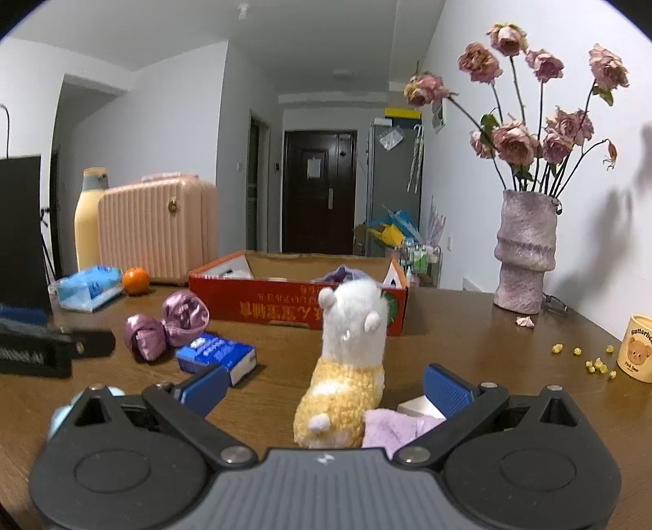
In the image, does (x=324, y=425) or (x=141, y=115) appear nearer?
(x=324, y=425)

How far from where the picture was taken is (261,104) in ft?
11.429

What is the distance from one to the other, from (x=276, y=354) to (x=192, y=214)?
0.393 m

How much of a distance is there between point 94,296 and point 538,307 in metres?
0.877

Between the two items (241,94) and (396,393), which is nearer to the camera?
(396,393)

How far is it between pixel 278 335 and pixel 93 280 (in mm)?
395

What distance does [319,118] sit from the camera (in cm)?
435.9

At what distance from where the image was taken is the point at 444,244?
198.4 centimetres

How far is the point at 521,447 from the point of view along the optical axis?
0.167ft

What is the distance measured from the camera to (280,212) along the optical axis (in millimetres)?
4868

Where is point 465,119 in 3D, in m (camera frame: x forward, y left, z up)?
(1.403, -0.795, 1.006)

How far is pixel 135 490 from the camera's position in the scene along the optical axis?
0.038 m

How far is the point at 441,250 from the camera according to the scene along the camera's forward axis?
6.606ft

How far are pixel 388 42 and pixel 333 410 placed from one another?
3.451 metres

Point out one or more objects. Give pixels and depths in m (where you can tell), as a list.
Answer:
- plush alpaca [346,367]: 0.224 m
- mug [636,347]

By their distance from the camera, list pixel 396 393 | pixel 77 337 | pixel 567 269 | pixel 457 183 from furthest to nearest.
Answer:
pixel 457 183
pixel 567 269
pixel 396 393
pixel 77 337

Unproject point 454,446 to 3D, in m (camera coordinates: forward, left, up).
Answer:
(0.059, -0.029, -0.035)

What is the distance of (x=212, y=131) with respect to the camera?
250.2cm
